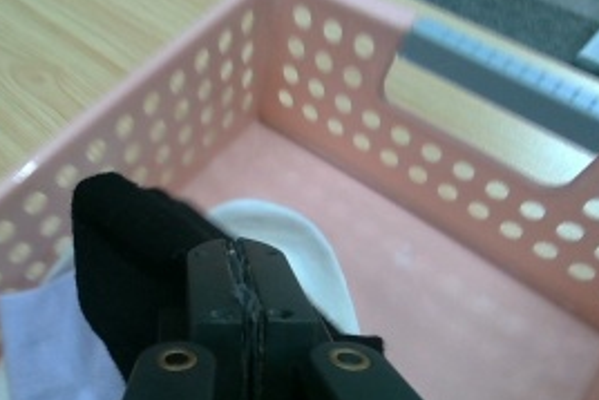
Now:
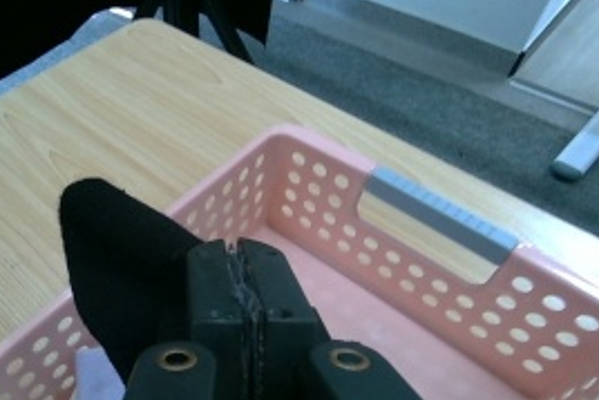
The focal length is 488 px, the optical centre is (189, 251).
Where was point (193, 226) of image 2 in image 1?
[156, 119]
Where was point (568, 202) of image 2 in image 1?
hidden
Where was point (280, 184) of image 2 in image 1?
[276, 58]
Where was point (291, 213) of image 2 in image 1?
[291, 101]
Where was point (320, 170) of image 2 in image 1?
[334, 32]
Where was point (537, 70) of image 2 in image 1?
out of view
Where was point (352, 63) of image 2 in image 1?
out of view
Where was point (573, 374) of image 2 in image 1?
out of view
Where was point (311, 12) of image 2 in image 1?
out of view
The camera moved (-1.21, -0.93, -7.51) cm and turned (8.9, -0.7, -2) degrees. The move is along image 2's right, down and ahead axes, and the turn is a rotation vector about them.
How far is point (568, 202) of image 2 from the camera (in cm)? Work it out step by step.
In image 1: hidden, so can't triangulate
Depth ≈ 113.4 cm
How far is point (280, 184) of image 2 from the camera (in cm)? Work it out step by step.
In image 1: (276, 58)
Lens distortion: small
Without the rotation = (276, 58) rotated by (-8.9, 0.7, 2) degrees = (283, 144)
Disparity in y = 144 − 184 = -40 px
Pixels from centre = 144 − 251 = -107 px
Depth = (focal length × move down − pixels from centre × move ahead) / disparity = (488 × (-0.93) − (-107) × (-7.51)) / (-40) = (-453.84 − 803.57) / (-40) = -1257.41 / (-40) = 31.4 cm
